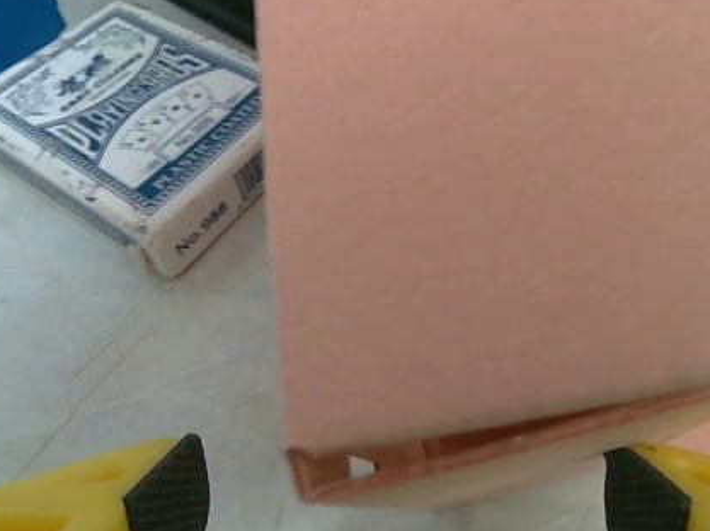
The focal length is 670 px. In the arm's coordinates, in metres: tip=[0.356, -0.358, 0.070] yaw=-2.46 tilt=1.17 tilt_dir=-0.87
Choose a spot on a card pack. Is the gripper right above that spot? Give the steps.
Card pack: at (123, 138)
Spot straight below the gripper: (408, 476)
Gap right in the picture ≈ -0.078 m
Gap up in the picture ≈ 0.103 m
Picture right, in the arm's axes = (cos(yaw), sin(yaw)) = (cos(-2.46), sin(-2.46)) = (-0.777, -0.630)
Picture up, in the arm's axes = (-sin(yaw), cos(yaw)) = (0.630, -0.777)
Move = gap right · picture right + gap up · picture up = -0.078 · (-0.777, -0.630) + 0.103 · (0.630, -0.777) = (0.125, -0.031) m
Goal = tip + move = (0.356, -0.358) + (0.125, -0.031) = (0.481, -0.389) m
Distance to move = √(0.125² + (-0.031)²) = 0.129 m
Lined up (within 0.02 m)? 0.129 ≥ 0.02, so no
